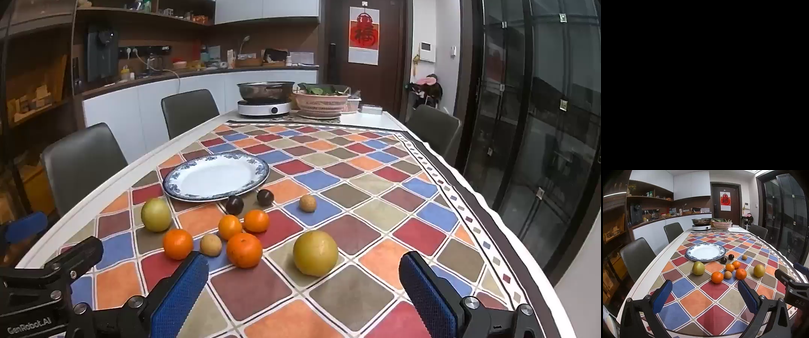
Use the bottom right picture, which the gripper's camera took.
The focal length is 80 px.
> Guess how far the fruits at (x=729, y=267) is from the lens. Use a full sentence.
The fruits at (x=729, y=267) has a depth from the camera of 280 millimeters.
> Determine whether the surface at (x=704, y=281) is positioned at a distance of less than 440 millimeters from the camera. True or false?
true
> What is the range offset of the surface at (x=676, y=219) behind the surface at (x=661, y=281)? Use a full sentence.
Measured from the camera, the surface at (x=676, y=219) sits behind the surface at (x=661, y=281) by 1457 millimeters.
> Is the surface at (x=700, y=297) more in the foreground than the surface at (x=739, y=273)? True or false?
true
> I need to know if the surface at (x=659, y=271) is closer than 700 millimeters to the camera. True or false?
true
